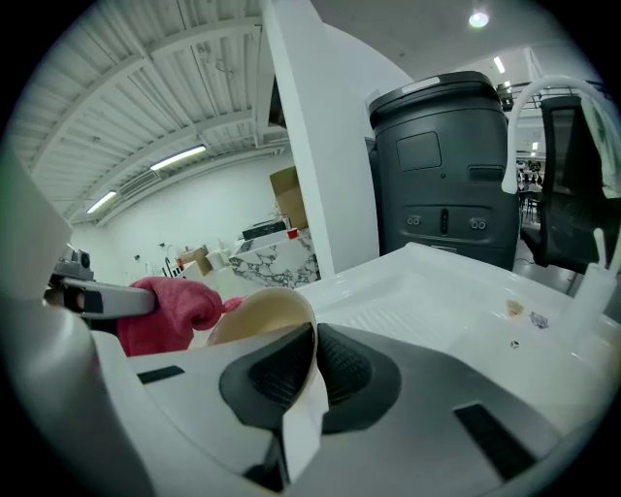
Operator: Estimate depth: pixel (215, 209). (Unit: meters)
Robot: Looks like 3.65 metres.
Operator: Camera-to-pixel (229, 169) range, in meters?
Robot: 3.50 metres from the camera.
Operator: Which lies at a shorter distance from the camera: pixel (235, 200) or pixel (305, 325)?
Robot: Pixel (305, 325) is in front.
